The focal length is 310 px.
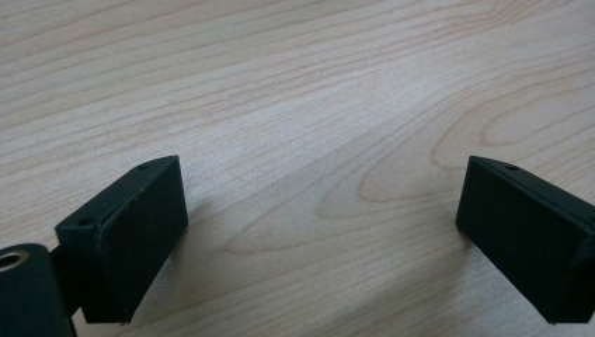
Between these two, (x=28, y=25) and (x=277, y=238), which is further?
(x=28, y=25)

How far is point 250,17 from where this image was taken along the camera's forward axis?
0.495ft

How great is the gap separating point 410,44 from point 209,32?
3.80 inches

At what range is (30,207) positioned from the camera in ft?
0.356

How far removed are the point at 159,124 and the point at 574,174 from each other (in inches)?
6.51

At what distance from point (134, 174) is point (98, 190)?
0.144ft

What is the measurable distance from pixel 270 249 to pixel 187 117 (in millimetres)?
64

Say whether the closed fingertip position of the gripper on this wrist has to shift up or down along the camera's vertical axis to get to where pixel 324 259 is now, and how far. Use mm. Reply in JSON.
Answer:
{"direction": "down", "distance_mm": 23}

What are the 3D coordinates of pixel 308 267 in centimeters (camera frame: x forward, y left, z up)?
(10.1, -0.3, -3.3)

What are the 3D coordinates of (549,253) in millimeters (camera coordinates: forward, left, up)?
(66, -55, -18)

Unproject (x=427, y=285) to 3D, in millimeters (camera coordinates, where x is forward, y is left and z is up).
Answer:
(100, -43, -38)

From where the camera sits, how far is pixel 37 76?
0.133 metres

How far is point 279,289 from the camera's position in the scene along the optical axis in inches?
3.87

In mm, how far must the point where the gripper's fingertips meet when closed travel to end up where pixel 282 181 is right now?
15

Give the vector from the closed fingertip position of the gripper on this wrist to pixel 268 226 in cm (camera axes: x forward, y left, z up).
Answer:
(-0.6, 2.0, -1.3)

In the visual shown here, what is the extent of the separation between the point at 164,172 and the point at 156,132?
49 millimetres

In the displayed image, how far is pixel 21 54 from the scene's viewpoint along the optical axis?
0.451ft

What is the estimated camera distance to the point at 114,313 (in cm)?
6.5

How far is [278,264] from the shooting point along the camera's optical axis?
102 mm

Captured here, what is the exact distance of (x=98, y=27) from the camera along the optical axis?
0.477 ft

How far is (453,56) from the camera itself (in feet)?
0.467

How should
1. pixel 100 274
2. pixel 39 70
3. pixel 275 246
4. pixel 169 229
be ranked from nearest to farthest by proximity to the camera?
pixel 100 274
pixel 169 229
pixel 275 246
pixel 39 70

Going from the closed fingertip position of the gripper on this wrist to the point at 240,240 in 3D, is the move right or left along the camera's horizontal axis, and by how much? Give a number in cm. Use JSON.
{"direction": "left", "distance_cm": 2.9}

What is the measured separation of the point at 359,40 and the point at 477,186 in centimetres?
9.2

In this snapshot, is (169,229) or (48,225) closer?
(169,229)

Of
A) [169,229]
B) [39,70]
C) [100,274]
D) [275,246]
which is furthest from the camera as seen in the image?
[39,70]

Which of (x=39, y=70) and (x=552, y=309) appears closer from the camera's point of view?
(x=552, y=309)
